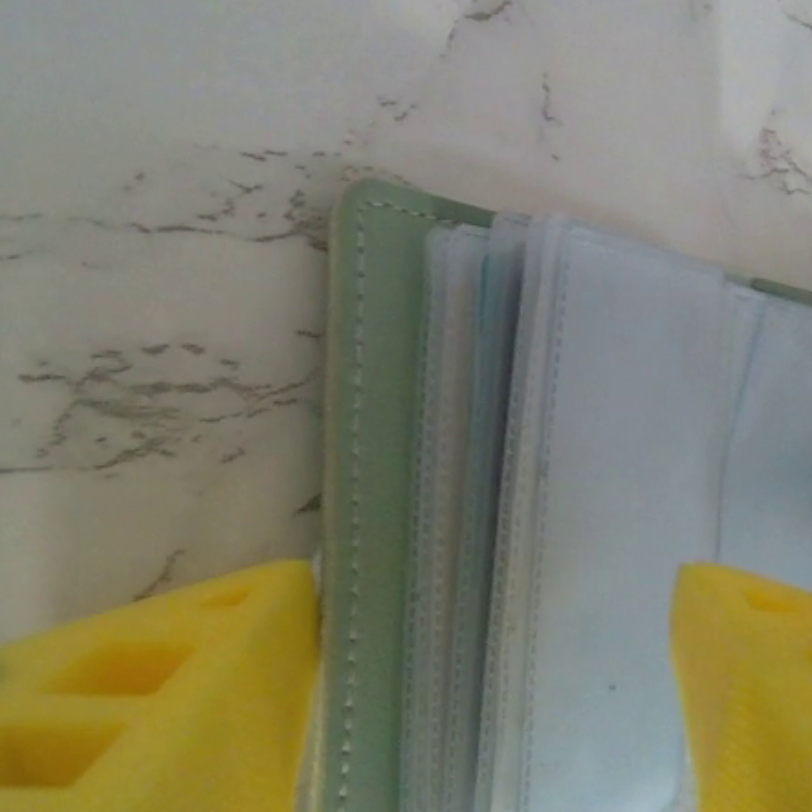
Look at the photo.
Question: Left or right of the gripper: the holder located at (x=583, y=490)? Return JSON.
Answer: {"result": "right"}

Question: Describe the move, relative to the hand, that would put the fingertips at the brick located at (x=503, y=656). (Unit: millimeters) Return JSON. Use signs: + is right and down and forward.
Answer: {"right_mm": null, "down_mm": null, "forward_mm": null}

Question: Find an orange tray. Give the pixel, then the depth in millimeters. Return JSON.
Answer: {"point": null, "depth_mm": null}

